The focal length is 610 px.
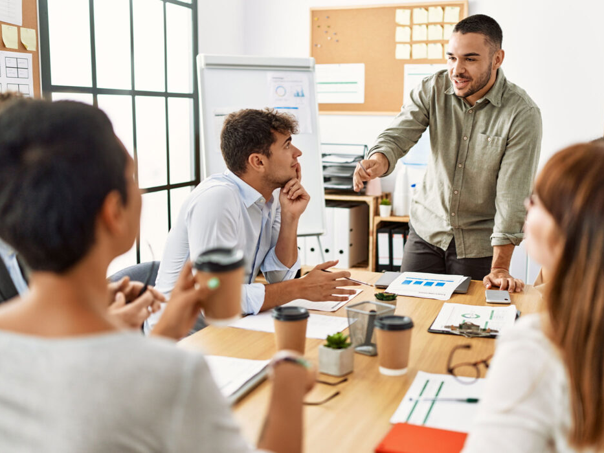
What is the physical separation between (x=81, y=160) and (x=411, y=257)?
2.22m

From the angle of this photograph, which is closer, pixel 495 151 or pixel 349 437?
pixel 349 437

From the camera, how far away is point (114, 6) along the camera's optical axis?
3395 mm

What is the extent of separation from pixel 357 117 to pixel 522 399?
3.67m

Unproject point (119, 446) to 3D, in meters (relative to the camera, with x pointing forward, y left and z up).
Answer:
(0.69, 0.20, -0.24)

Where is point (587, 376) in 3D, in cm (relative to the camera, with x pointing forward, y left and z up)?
(77, -37, -19)

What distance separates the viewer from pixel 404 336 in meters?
1.30

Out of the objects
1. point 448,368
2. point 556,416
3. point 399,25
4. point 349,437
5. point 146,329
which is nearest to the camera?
point 556,416

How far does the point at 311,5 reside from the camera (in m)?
4.31

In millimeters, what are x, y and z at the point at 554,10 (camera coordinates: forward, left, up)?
(3702, -1560, 1339)

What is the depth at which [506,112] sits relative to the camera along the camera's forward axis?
2553mm

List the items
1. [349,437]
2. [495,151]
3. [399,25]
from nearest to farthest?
1. [349,437]
2. [495,151]
3. [399,25]

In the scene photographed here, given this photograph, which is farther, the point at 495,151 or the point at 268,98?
the point at 268,98

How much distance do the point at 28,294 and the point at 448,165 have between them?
217 cm

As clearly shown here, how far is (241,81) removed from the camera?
11.1ft

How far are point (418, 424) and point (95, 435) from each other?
616mm

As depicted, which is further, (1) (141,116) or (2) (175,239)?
(1) (141,116)

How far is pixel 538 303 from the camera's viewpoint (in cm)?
189

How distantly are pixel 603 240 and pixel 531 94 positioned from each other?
335cm

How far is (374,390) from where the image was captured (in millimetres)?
1254

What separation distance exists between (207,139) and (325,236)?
1210mm

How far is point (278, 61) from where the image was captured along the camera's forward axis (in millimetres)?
3444

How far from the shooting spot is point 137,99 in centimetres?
362
